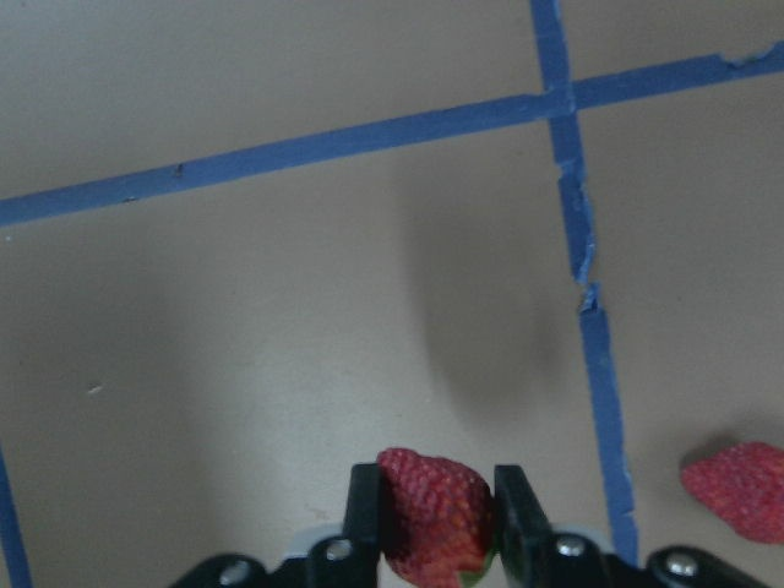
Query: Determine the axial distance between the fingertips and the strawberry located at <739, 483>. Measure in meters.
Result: 0.016 m
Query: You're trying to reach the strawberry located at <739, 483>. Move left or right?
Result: right
